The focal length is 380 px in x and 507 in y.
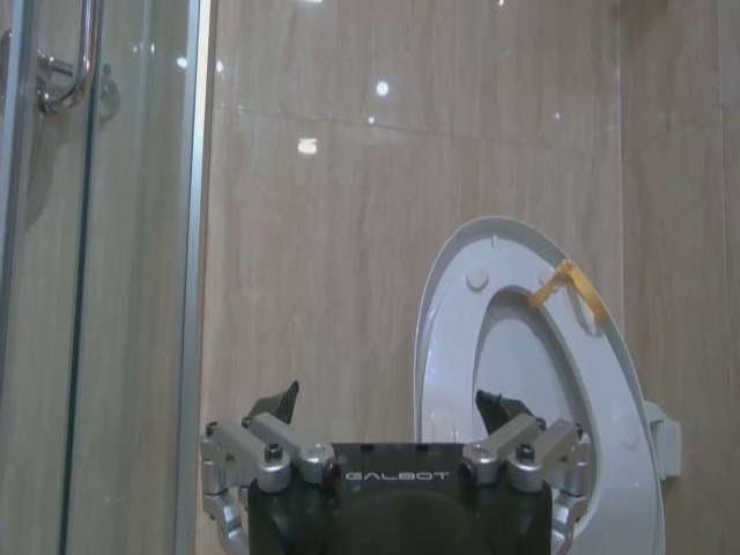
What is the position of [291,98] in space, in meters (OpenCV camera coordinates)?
(-0.190, -0.334, 0.901)

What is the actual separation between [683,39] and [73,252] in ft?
4.041

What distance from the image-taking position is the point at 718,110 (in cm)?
78.7

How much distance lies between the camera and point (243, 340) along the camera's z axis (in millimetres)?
853

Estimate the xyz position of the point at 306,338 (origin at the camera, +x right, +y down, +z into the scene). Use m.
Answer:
(-0.149, 0.093, 0.871)

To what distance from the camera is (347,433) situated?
867 mm

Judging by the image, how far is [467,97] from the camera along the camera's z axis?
37.62 inches

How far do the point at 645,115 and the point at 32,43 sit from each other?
1.216 meters

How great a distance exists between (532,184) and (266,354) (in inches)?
28.90

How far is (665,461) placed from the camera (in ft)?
2.688

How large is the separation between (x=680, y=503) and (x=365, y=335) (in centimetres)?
76.8

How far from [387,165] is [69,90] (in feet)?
2.043

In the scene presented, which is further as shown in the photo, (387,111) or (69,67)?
(387,111)

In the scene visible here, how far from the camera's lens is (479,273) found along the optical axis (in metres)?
0.636

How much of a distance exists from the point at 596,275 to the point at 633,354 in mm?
181

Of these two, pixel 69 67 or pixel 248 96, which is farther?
pixel 248 96

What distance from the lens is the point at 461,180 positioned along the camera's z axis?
93.9 centimetres

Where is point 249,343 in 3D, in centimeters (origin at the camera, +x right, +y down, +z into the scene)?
(-27.7, 10.1, 85.3)

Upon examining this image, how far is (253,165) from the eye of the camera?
0.882 meters

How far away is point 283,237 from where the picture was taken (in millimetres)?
877
